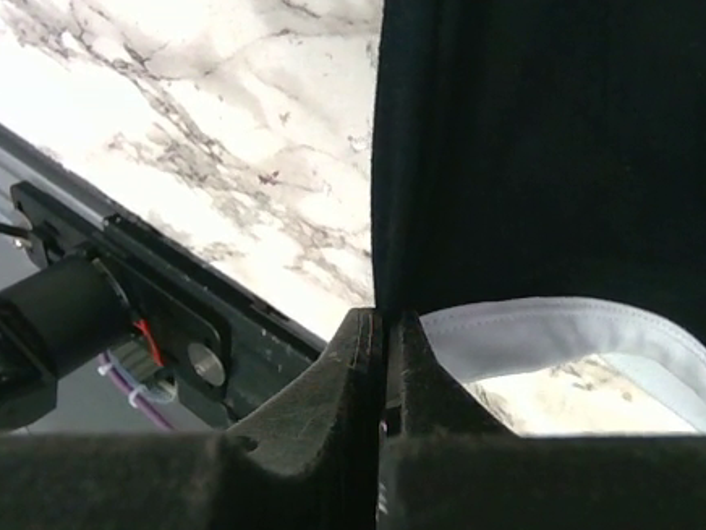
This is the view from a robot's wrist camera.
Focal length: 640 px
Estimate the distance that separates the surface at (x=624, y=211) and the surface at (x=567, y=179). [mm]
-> 19 mm
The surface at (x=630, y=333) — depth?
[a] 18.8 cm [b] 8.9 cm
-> [a]
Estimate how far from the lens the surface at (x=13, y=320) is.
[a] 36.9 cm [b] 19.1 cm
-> [a]
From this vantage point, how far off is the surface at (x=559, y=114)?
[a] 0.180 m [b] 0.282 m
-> [a]
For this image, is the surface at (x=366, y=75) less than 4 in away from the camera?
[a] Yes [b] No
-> [b]
